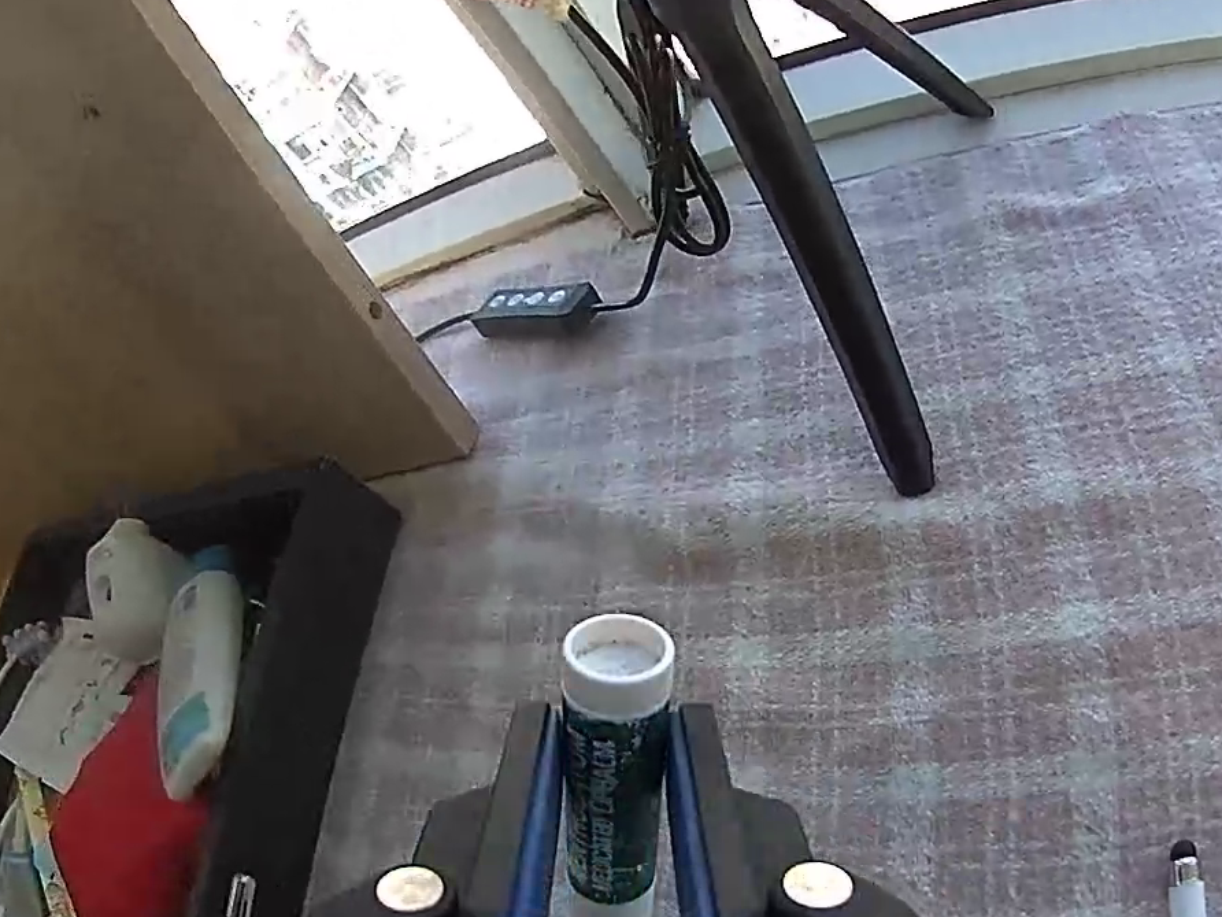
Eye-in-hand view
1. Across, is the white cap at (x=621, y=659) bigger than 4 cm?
No.
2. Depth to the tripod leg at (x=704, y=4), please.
19.4 cm.
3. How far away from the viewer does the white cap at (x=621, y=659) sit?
11.1 cm.
